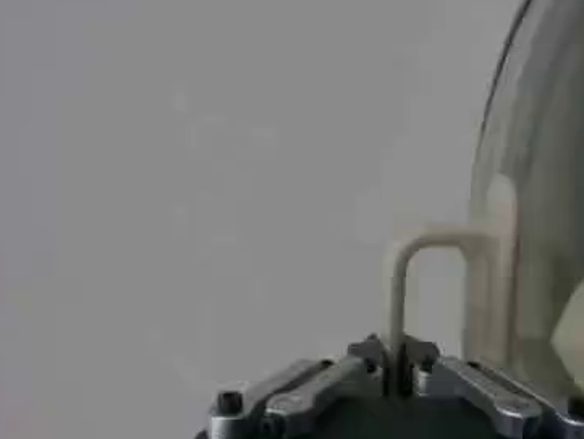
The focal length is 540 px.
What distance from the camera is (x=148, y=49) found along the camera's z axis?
0.513 meters

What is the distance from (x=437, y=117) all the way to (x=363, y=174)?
90 mm

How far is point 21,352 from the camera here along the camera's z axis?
22.12 inches

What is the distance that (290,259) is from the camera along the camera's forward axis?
0.532m

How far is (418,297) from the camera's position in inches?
20.83

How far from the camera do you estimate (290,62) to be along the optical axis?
50.3 centimetres

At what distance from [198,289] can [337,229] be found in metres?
0.149

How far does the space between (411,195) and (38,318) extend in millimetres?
383

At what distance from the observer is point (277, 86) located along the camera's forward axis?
50.7 centimetres

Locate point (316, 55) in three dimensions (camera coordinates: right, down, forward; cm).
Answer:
(2.4, -15.3, 50.0)

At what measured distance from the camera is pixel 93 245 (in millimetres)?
542

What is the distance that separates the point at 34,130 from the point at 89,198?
79 mm

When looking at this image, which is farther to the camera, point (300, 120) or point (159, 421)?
point (159, 421)

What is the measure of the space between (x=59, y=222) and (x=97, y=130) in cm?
9.6

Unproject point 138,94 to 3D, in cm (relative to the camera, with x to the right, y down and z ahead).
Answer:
(-14.1, -11.7, 51.9)

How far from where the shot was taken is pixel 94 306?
55.1 centimetres

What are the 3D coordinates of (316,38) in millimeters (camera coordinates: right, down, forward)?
(24, -170, 498)

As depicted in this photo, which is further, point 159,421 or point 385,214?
point 159,421

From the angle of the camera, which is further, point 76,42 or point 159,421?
point 159,421

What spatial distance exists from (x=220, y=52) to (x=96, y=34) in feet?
0.375

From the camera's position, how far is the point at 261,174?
520 mm
